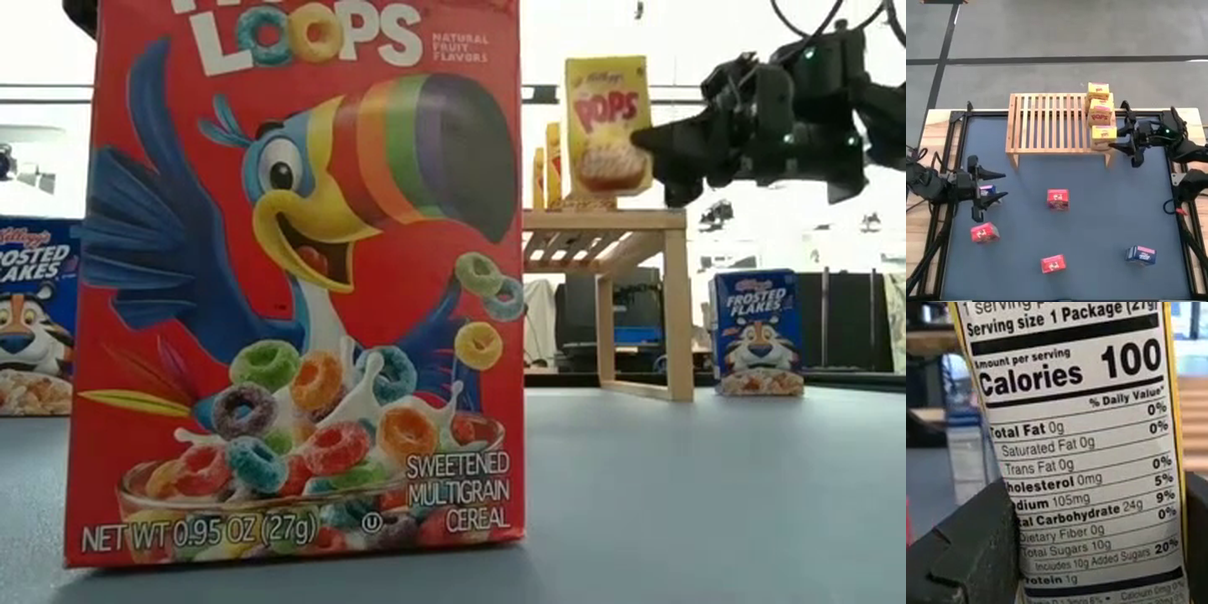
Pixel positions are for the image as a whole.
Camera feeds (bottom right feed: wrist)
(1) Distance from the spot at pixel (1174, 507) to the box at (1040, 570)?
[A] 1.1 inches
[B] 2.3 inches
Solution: [A]
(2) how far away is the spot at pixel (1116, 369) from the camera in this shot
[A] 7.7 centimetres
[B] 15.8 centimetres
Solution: [A]
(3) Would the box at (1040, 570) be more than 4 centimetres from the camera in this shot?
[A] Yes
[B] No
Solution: [A]
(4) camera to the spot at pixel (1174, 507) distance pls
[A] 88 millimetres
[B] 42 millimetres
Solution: [A]
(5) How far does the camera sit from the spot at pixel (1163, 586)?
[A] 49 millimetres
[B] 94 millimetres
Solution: [B]
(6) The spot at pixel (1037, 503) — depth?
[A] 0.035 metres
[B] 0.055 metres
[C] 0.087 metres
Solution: [C]
